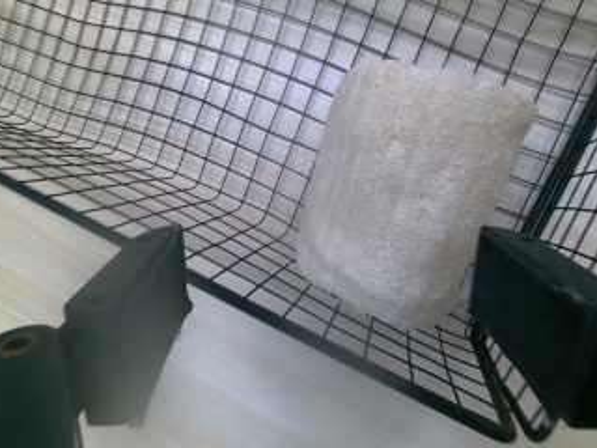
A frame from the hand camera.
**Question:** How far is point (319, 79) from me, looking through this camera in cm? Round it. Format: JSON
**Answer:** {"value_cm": 19}

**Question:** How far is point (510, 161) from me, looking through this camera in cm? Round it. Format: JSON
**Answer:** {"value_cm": 12}

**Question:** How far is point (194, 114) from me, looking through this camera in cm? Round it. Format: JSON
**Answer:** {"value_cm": 21}

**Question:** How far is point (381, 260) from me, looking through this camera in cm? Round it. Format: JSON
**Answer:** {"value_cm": 12}

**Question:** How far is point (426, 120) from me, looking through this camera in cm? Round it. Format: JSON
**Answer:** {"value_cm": 12}

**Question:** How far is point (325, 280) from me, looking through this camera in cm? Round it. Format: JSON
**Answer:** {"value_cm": 14}

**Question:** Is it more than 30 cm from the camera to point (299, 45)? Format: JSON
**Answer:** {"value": false}

